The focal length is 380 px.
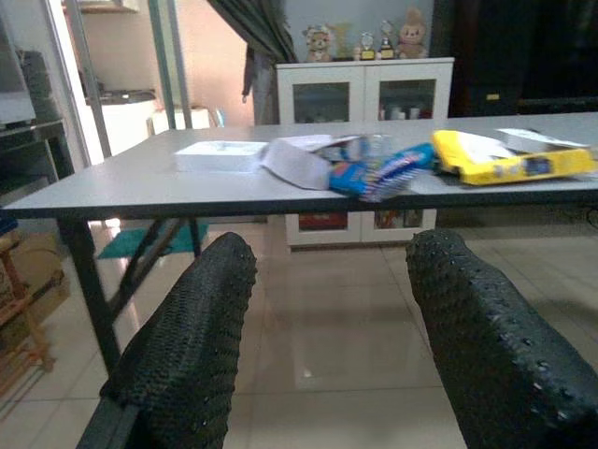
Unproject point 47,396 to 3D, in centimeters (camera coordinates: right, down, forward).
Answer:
(-70.2, 48.0, 104.6)

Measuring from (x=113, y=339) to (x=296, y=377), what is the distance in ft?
1.92

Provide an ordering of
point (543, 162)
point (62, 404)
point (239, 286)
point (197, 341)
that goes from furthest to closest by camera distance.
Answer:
point (62, 404) > point (543, 162) > point (239, 286) > point (197, 341)

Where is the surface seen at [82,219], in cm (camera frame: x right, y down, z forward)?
(-30.9, -0.5, 53.6)

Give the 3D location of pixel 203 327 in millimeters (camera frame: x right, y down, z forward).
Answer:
(-17, 18, 65)

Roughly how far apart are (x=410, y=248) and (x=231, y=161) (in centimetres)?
55.8

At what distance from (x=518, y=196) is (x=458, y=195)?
8.4cm

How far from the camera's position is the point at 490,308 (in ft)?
0.21

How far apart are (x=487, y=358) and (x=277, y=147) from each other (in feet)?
1.93

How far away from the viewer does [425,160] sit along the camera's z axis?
58.5 cm

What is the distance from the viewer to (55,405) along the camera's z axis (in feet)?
3.33

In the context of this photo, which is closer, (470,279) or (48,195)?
(470,279)

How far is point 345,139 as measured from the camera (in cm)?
56.5

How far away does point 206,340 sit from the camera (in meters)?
0.06

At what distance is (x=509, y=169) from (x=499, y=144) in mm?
98

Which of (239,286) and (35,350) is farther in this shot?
(35,350)

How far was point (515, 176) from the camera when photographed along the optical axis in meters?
0.51

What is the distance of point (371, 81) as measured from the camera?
149.4cm

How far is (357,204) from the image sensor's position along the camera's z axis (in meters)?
0.51

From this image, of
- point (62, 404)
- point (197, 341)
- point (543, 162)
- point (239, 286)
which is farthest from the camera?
point (62, 404)

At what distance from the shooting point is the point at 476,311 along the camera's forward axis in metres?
0.07

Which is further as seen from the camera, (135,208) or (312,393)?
(312,393)
